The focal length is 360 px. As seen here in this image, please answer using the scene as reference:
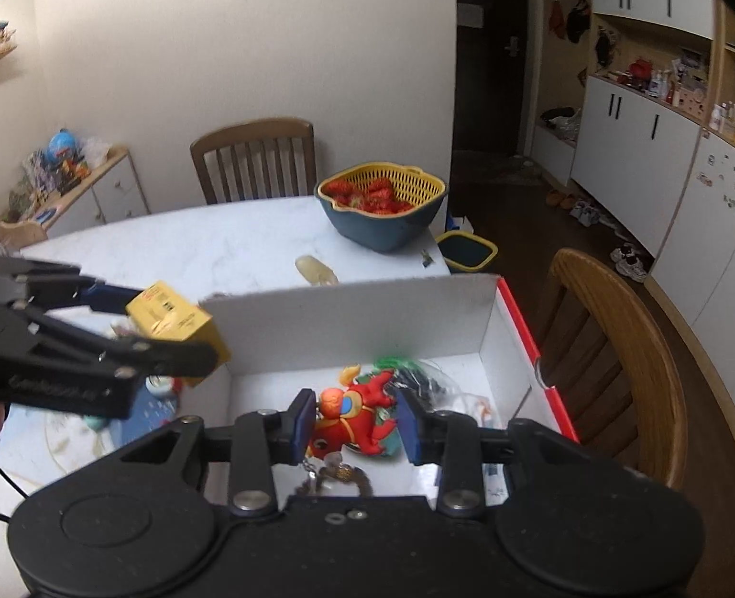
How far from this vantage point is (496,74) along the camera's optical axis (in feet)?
7.849

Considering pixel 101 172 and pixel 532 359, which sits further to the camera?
pixel 101 172

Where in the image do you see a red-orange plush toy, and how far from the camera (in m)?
(354,419), 0.134 m

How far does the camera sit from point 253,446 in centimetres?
7.5

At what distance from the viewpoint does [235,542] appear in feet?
0.142

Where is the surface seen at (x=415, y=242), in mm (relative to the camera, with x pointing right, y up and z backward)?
(74, 87, -545)

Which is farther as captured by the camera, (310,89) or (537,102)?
(537,102)

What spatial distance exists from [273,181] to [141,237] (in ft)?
2.483

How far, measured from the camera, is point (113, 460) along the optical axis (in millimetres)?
55

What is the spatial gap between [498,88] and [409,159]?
1922 millimetres

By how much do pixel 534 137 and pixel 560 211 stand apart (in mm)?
868

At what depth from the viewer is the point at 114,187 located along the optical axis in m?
1.049

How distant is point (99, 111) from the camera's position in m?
0.984

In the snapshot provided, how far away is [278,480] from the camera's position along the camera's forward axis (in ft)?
0.914

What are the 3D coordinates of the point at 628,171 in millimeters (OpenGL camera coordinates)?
(1537, 767, -1583)

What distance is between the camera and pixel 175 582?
32mm

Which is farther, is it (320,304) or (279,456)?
(320,304)

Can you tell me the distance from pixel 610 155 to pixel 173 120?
2348 millimetres
